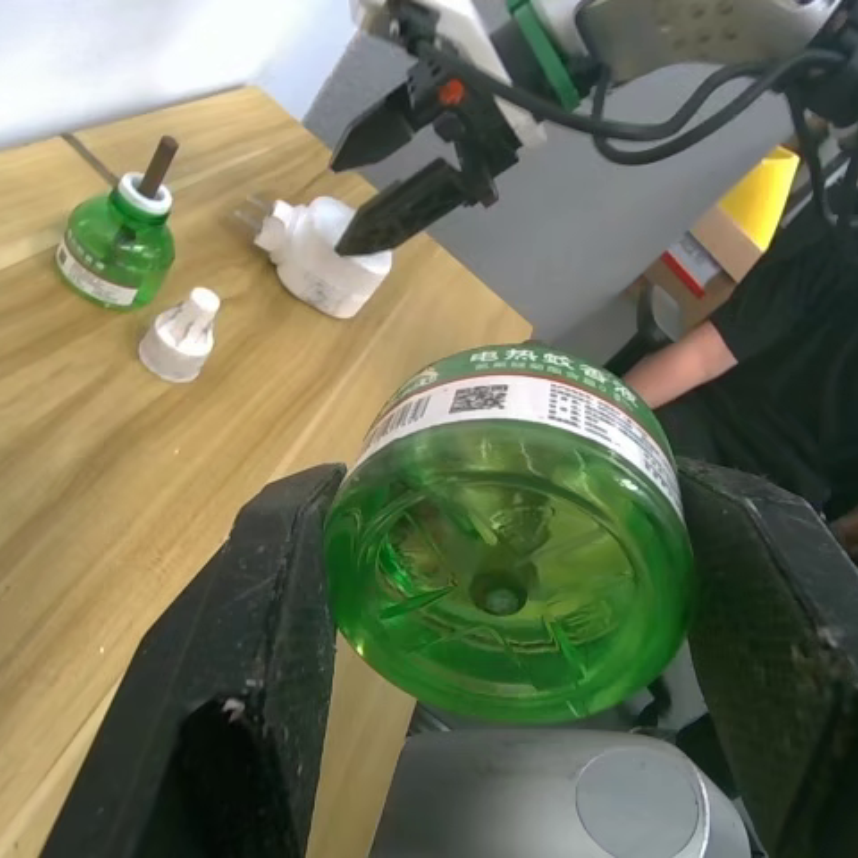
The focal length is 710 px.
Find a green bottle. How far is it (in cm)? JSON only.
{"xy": [504, 521], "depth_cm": 8.1}
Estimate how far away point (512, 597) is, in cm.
8.6
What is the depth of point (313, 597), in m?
0.079
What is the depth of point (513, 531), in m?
0.082
